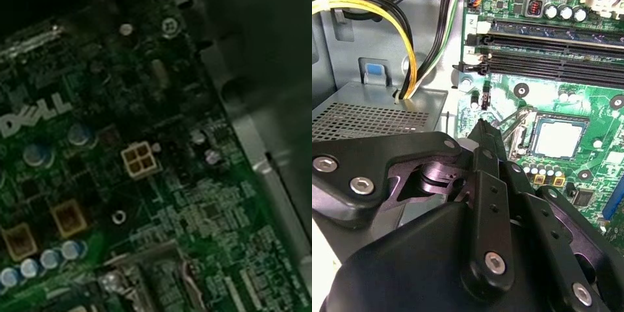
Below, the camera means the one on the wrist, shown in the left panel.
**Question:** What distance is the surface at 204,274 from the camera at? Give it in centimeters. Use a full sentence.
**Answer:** The surface at 204,274 lies at roughly 22.5 cm from the camera.

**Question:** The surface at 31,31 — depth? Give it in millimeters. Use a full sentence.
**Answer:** The surface at 31,31 sits 241 mm from the camera.

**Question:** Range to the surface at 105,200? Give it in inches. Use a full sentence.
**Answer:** The distance between the lens and the surface at 105,200 is 9.1 in.

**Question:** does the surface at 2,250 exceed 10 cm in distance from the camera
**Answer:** yes

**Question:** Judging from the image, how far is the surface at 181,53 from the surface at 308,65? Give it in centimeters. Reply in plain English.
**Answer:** Straight-line distance, the surface at 181,53 to the surface at 308,65: 12.3 cm.

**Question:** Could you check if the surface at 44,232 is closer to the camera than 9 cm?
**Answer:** no

